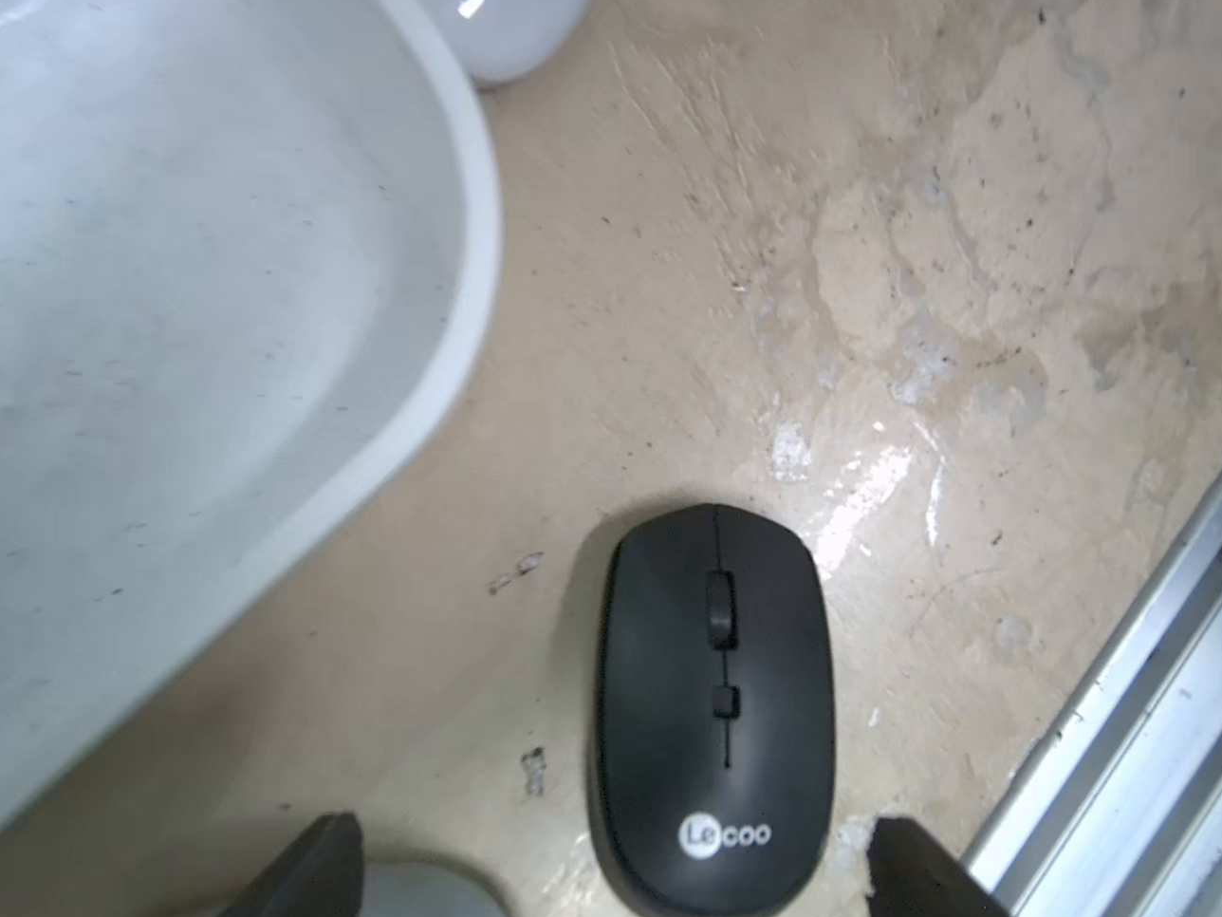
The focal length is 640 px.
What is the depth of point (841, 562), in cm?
16.7
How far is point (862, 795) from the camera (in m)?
0.168
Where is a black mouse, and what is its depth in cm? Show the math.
Location: (718, 680)
Edges: (597, 717), (833, 717)
Apparent size = 833 - 597 = 236 px
Physical size ≈ 5.3 cm
Depth = focal length * physical size / apparent size = 640 * 5.3 / 236 = 14.4 cm
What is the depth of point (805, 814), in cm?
13.8
